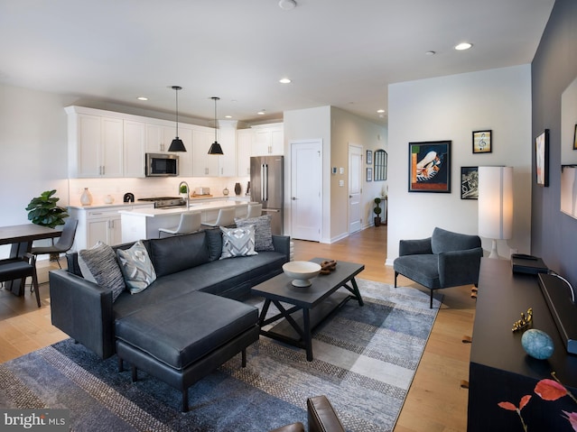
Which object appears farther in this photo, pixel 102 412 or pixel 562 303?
pixel 102 412

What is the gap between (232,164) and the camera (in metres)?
8.33

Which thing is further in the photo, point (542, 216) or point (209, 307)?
point (542, 216)

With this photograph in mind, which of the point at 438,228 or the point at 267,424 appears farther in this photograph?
the point at 438,228

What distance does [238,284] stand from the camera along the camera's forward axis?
3.45 meters

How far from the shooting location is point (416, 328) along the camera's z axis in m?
3.12

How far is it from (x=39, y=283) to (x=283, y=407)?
13.2 ft

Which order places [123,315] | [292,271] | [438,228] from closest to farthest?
[123,315]
[292,271]
[438,228]

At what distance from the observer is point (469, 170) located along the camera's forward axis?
180 inches

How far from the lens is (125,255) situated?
115 inches

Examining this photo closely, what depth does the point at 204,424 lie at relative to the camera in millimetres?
1896

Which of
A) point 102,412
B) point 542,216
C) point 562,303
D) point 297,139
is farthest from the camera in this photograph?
point 297,139

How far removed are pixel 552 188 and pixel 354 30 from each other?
2293 millimetres

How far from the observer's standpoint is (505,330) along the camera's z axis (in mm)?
1506

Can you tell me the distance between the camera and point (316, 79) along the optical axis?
484 cm

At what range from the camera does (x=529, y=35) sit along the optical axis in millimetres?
3345

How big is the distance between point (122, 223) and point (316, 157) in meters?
3.90

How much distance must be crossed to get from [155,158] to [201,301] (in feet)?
16.4

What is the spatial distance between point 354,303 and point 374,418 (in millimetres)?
1787

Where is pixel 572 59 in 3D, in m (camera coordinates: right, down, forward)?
(1.92, -1.07, 2.26)

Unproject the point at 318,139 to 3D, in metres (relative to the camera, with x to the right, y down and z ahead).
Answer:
(0.61, -1.58, 6.86)

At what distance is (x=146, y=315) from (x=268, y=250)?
2.10m

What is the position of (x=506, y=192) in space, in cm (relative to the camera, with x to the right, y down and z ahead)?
(250, -27, 383)
